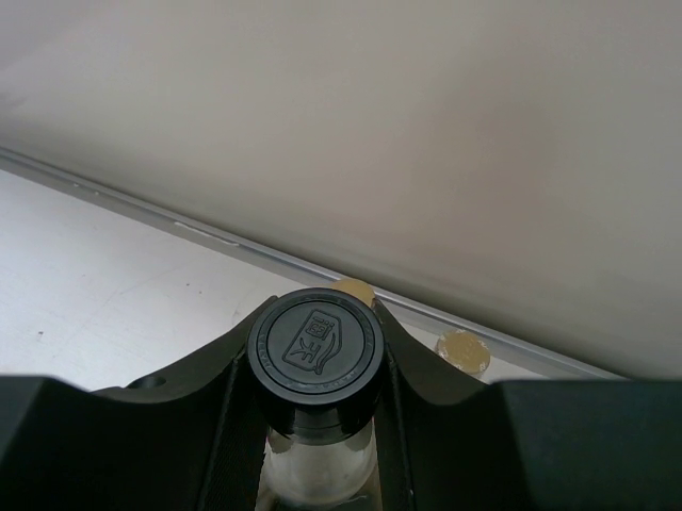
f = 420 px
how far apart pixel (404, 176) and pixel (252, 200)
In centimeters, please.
about 19.0 centimeters
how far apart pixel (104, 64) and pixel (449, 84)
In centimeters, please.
about 37.3 centimeters
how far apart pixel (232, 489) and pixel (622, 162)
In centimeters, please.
about 36.3 centimeters
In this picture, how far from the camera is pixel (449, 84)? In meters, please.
about 0.338 meters
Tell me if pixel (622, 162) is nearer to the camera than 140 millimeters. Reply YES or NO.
NO
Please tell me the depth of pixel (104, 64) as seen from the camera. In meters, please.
about 0.453 meters
